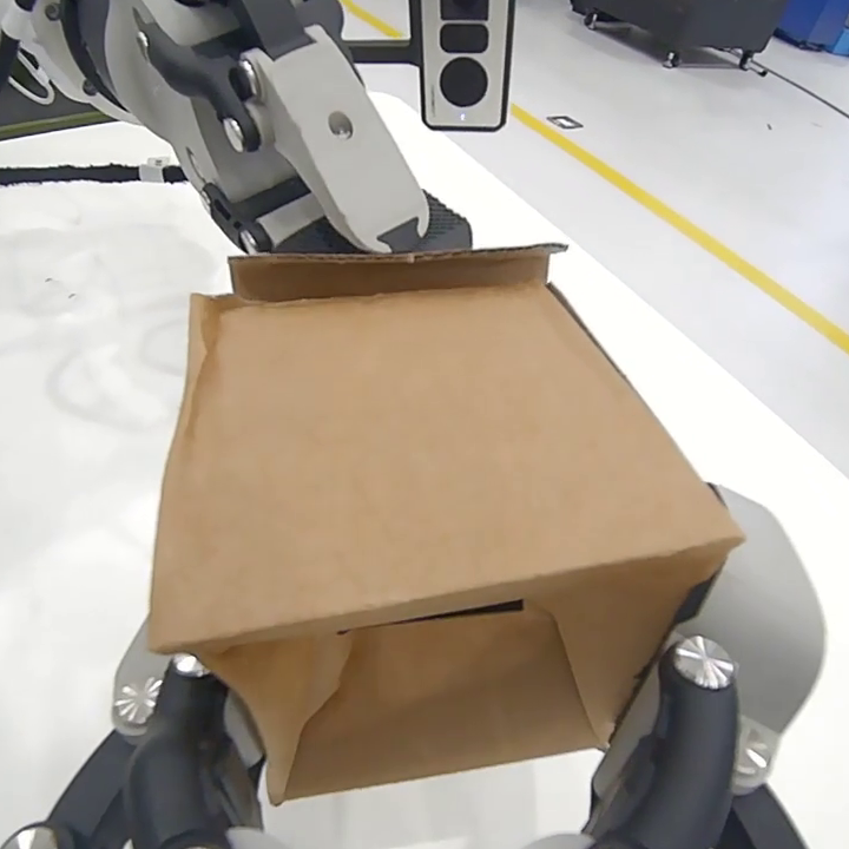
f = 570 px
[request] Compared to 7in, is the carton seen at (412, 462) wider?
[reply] No
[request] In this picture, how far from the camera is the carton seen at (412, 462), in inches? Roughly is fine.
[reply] 4in
